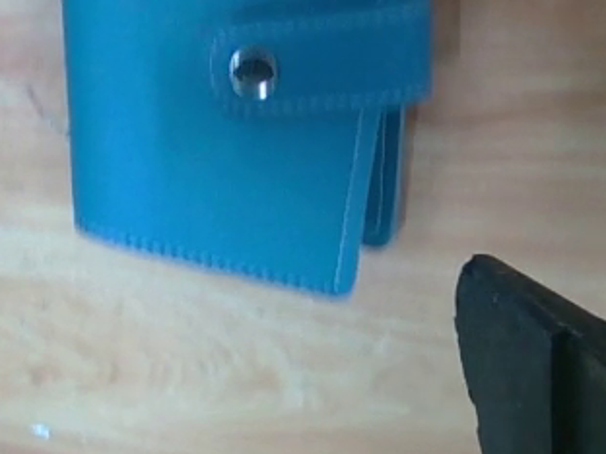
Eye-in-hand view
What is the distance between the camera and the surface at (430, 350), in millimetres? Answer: 212 millimetres
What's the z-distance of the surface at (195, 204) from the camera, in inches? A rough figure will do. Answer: 7 inches
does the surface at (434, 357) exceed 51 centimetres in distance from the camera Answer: no
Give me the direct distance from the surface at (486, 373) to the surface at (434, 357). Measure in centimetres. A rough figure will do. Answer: 9 centimetres
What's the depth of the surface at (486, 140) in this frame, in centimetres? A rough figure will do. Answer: 18 centimetres
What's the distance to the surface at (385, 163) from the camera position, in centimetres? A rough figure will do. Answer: 18 centimetres
